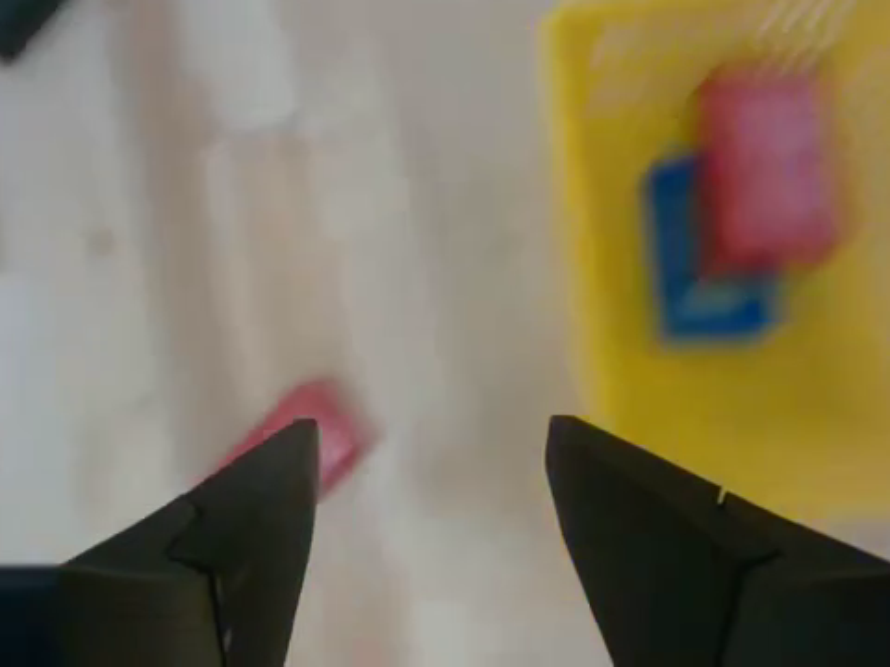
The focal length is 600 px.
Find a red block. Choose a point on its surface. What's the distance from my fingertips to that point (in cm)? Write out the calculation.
Where the fingertips would meet: at (441, 444), depth: about 11.0 cm
Red block: at (766, 182), depth: about 17.8 cm
Forward = object depth - fingertip depth = 17.8 - 11.0 = 6.8 cm
Right of the fingertips: about 10.4 cm
Down from the fingertips: about -6.6 cm
Straight-line distance = sqrt(forward^2 + right^2 + down^2) = sqrt(6.8^2 + 10.4^2 + (-6.6)^2) = 14.1 cm
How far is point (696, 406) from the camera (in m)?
0.209
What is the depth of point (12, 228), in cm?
28.1
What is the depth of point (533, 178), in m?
0.233
